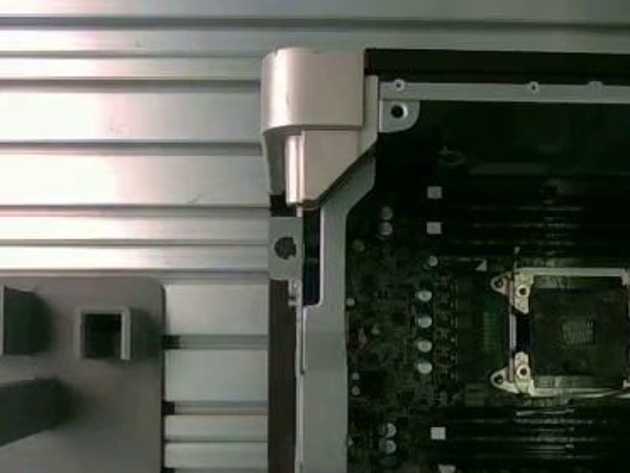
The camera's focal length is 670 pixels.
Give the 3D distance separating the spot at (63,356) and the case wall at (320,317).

8.3 inches

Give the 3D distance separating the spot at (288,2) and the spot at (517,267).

8.5 inches

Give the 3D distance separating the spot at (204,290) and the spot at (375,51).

8.0 inches

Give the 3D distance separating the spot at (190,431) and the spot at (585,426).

9.1 inches

